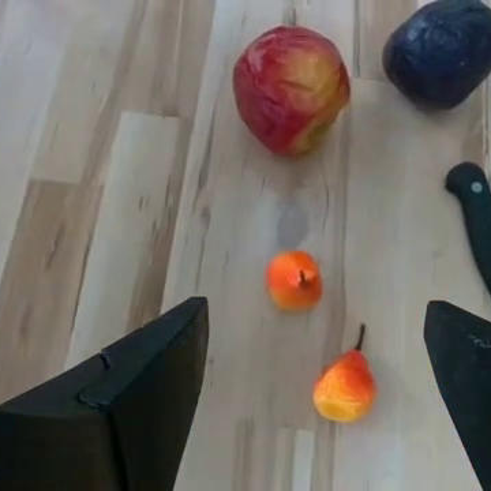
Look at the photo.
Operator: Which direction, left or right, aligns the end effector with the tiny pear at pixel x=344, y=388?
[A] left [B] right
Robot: B
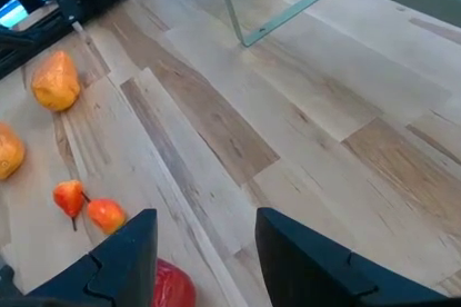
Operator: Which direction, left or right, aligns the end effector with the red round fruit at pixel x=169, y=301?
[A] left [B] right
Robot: A
